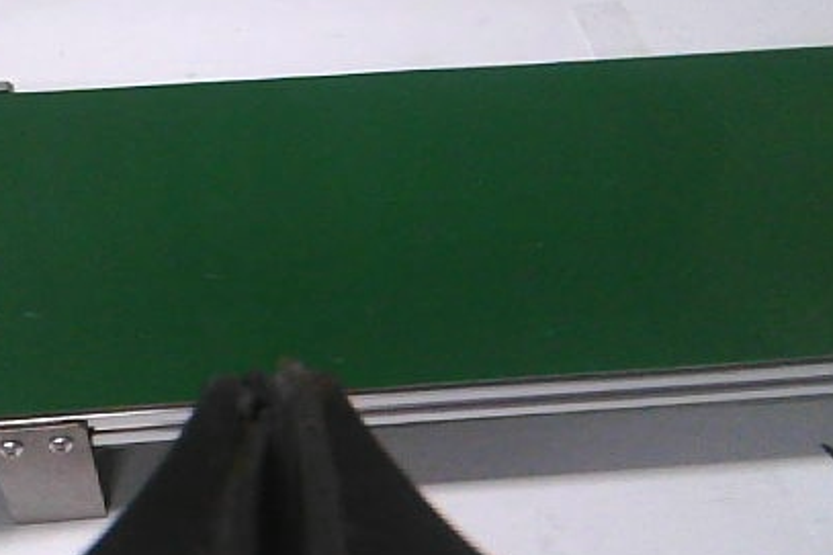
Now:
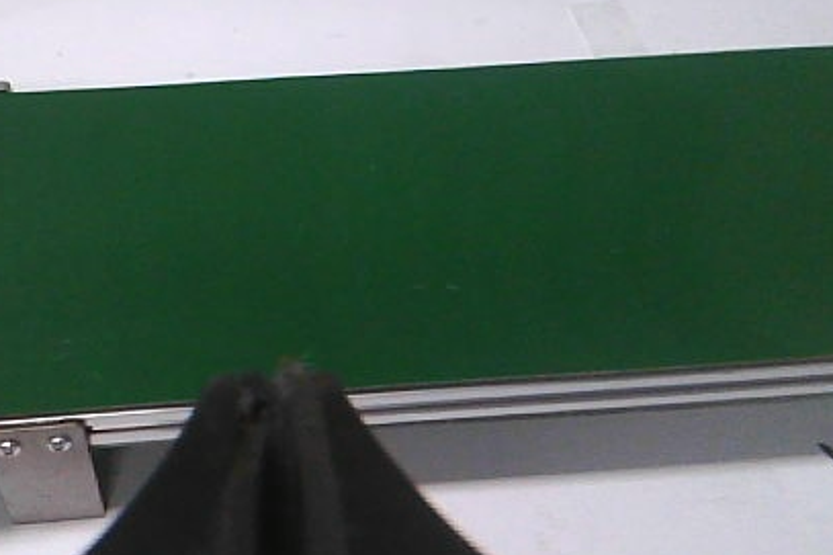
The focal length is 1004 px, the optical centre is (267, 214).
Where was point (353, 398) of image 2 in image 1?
[353, 398]
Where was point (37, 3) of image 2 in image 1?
[39, 3]
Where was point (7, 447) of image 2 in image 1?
[9, 448]
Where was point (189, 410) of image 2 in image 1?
[189, 411]
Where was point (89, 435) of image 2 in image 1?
[91, 435]
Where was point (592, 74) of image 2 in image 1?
[595, 75]
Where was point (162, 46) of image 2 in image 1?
[164, 46]
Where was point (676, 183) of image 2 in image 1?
[679, 183]
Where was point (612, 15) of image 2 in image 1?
[614, 16]
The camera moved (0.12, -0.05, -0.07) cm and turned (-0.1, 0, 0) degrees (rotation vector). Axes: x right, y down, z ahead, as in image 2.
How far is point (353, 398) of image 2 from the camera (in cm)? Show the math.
In image 1: (353, 398)
Lens distortion: small
Corrected for the turn = (353, 398) rotated by (0.1, 0, 0) degrees = (353, 396)
Disparity in y = 396 - 398 = -2 px, too small to triangulate
Depth by eye ≈ 33.3 cm
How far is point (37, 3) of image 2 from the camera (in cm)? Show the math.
In image 1: (39, 3)
Lens distortion: small
Corrected for the turn = (39, 3) rotated by (0.1, 0, 0) degrees = (39, 1)
Disparity in x = 39 - 37 = 2 px, too small to triangulate
Depth by eye ≈ 56.4 cm
